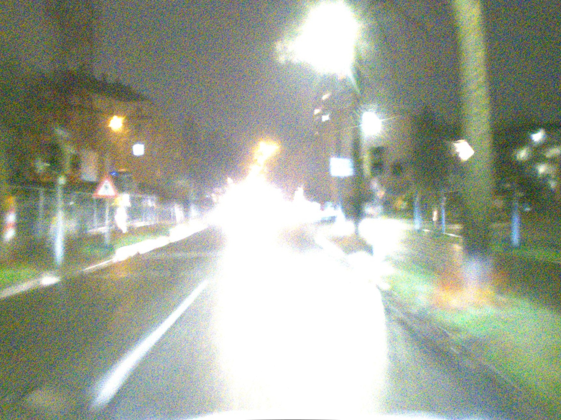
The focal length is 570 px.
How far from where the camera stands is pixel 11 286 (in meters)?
10.8

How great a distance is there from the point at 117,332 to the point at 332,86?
19.6 meters

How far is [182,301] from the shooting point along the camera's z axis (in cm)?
883

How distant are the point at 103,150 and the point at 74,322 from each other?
1163 centimetres

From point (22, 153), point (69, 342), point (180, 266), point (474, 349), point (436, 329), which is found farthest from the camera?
point (22, 153)

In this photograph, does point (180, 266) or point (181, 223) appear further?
point (181, 223)

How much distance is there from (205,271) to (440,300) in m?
6.19

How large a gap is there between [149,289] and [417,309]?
4.96m

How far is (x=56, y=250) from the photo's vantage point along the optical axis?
17702mm

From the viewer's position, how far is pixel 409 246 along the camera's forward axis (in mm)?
17367

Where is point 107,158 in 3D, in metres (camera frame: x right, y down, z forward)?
(-5.60, -1.58, 18.42)

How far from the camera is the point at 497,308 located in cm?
702

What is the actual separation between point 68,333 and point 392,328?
395 centimetres

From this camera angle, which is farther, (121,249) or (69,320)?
(121,249)

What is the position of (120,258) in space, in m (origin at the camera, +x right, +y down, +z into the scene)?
(-4.98, 1.45, 17.76)

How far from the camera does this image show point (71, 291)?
10.5 metres

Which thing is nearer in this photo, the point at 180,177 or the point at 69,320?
the point at 69,320

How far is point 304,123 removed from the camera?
25.1m

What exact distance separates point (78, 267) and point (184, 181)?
23.4 m

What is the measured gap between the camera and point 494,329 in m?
6.17

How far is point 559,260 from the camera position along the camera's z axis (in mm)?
12467

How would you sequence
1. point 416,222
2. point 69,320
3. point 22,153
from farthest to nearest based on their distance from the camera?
point 22,153 → point 416,222 → point 69,320

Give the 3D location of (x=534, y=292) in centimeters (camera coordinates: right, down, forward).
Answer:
(346, 107, 765)
